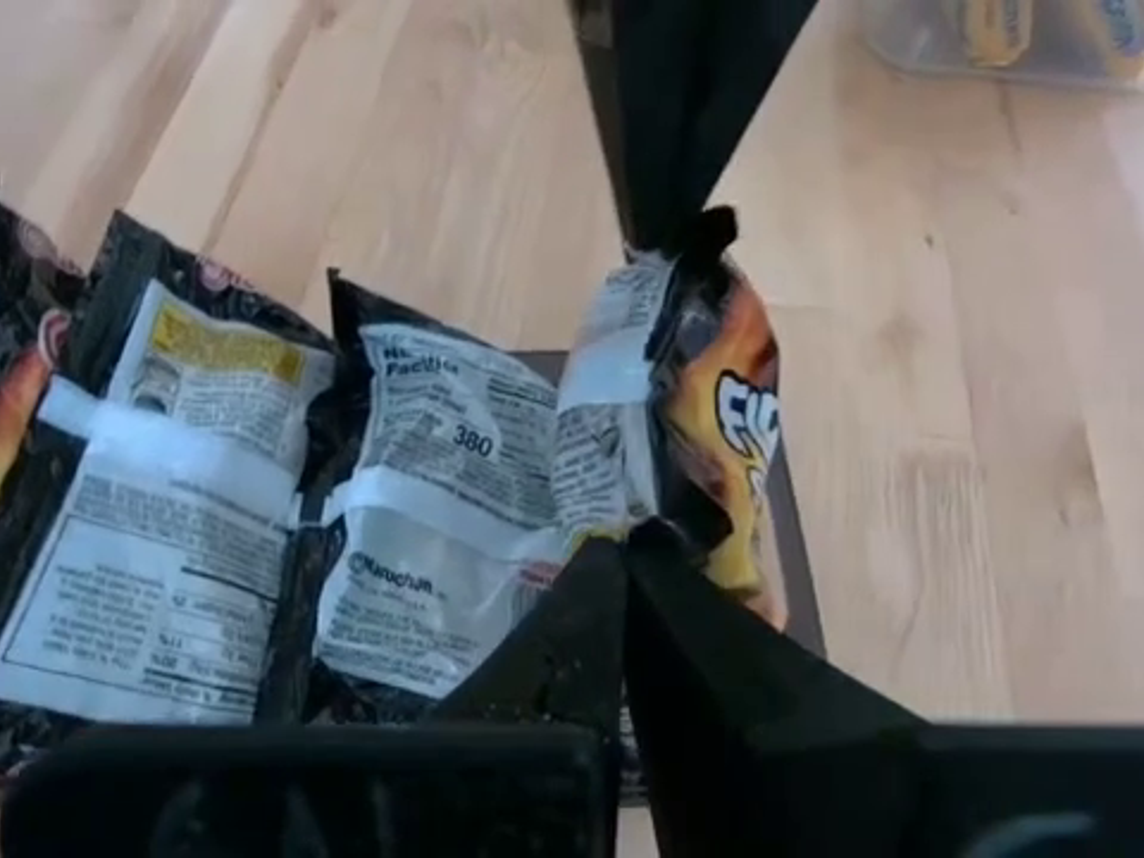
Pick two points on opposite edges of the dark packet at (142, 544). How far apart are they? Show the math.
Real size ≈ 6.4 cm
Edges: (6, 485), (290, 609)
Size in the image = √((290 − 6)² + (609 − 485)²) = 310 px
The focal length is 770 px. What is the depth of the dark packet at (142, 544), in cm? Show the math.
Depth = focal length × real size ÷ size in the image = 770 × 6.4 ÷ 310 = 15.9 cm
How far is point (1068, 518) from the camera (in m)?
0.293
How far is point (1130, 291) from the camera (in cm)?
34.7
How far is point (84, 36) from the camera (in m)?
0.397
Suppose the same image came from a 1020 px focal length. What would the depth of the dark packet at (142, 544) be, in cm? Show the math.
Depth = focal length × real size ÷ size in the image = 1020 × 6.4 ÷ 310 = 21.1 cm
